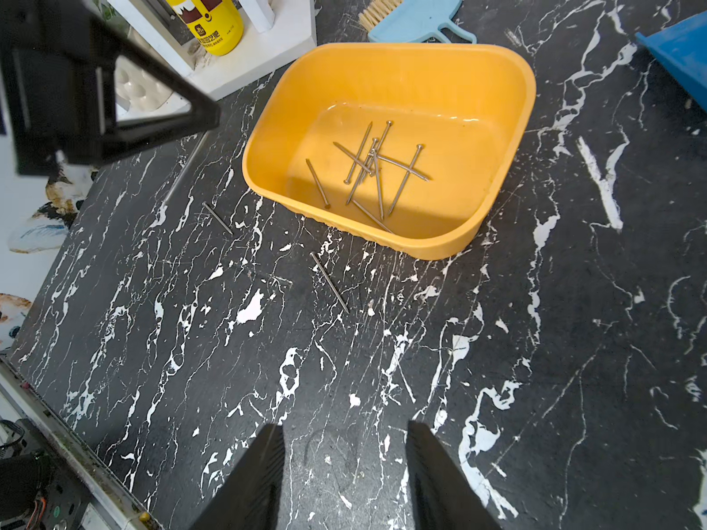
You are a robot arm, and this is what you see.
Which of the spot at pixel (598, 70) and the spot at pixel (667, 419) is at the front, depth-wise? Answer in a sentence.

The spot at pixel (667, 419) is in front.

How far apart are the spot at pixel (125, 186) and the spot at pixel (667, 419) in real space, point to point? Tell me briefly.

~70.2cm

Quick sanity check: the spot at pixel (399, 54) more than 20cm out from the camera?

Yep

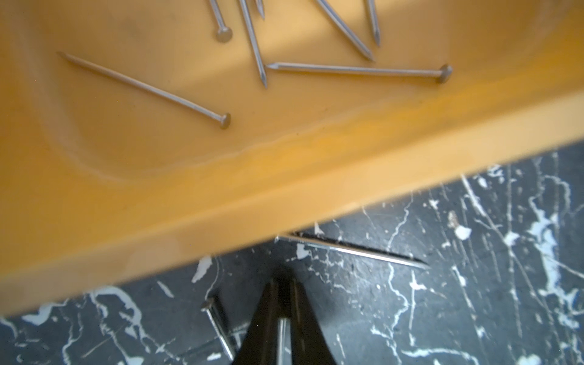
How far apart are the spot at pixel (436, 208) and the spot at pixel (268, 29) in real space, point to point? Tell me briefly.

~10.1cm

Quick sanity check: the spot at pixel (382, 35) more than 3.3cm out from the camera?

Yep

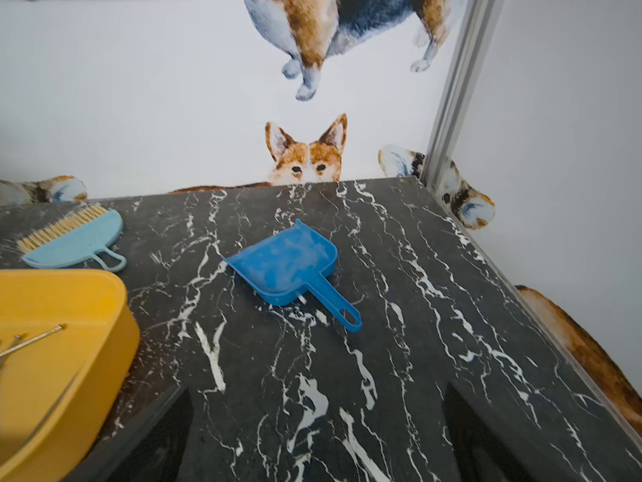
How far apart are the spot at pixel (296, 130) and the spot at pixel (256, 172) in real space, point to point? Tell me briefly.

~10.5cm

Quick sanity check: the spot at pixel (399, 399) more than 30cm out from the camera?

Nope

